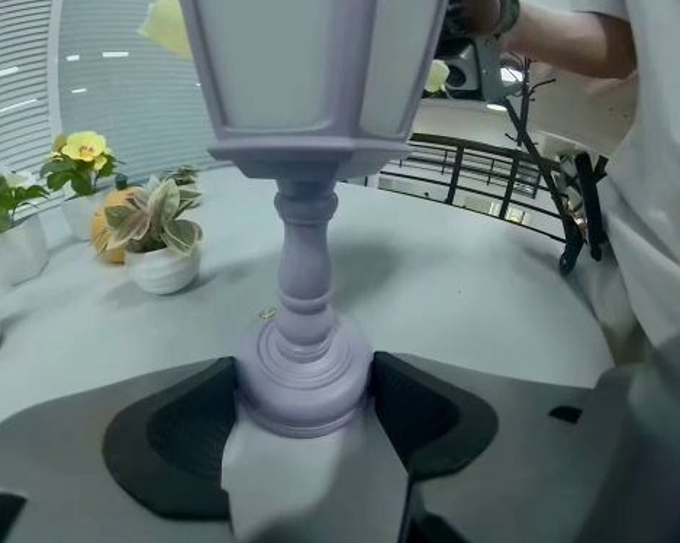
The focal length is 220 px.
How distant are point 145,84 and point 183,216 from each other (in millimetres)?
613

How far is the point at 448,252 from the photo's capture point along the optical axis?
25.1 centimetres

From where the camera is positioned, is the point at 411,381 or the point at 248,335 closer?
the point at 411,381

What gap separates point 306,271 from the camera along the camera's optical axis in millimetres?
69

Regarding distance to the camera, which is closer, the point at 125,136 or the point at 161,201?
the point at 161,201

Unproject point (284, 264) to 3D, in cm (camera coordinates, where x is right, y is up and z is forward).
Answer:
(-1.8, 0.2, 7.1)

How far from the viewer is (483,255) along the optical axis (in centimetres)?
25.3

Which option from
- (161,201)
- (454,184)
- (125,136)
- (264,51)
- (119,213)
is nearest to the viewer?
(264,51)

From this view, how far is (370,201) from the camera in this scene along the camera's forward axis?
40.7 cm

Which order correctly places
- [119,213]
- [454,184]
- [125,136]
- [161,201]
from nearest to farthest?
[119,213], [161,201], [125,136], [454,184]

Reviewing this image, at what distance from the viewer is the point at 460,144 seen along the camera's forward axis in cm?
141.5

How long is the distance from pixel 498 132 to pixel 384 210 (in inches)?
174.17

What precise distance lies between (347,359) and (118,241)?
0.515 ft

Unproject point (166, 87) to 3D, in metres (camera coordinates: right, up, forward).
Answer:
(-0.557, 0.604, 0.428)

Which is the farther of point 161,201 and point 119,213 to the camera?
point 161,201

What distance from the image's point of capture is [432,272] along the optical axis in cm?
21.1

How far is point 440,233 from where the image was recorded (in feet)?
0.974

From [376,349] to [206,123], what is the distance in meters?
0.933

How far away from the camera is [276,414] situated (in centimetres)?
8.2

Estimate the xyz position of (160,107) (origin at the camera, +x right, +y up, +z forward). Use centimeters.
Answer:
(-57.9, 53.6, 45.0)

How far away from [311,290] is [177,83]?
912mm

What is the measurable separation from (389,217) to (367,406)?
0.276 metres

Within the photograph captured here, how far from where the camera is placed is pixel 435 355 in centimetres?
13.2
